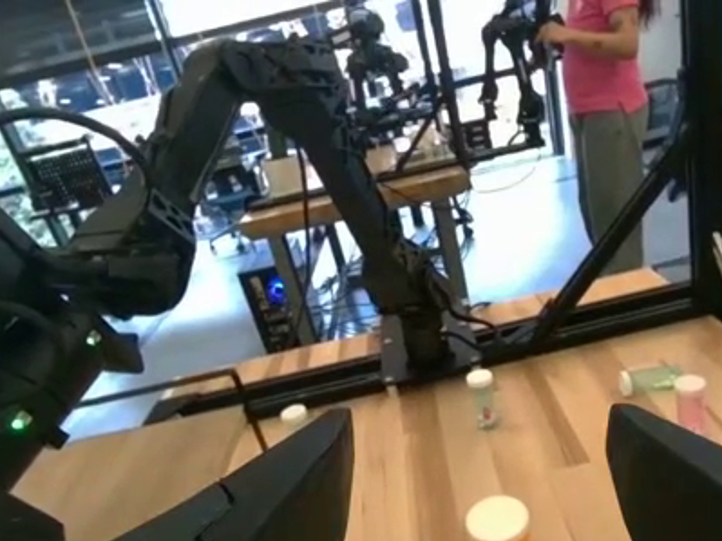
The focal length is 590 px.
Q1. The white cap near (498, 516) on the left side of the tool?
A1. No

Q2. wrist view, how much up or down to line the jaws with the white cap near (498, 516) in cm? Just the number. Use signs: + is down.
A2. 21.3

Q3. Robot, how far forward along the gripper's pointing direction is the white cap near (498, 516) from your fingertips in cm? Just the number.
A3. 25.3

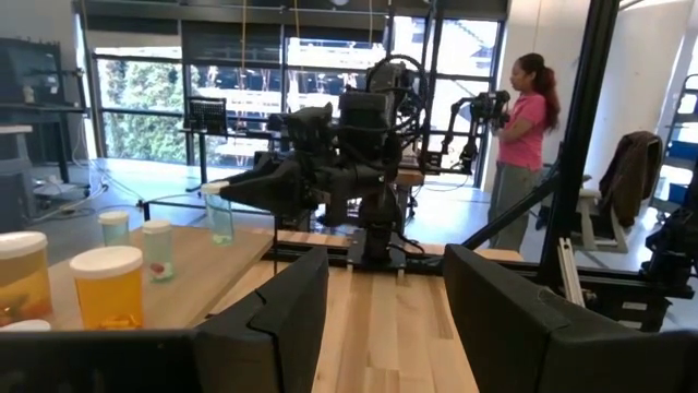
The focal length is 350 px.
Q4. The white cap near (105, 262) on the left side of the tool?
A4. Yes

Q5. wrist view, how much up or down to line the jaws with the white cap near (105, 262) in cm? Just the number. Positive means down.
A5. 7.4

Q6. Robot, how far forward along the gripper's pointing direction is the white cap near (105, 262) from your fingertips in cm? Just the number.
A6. 12.6

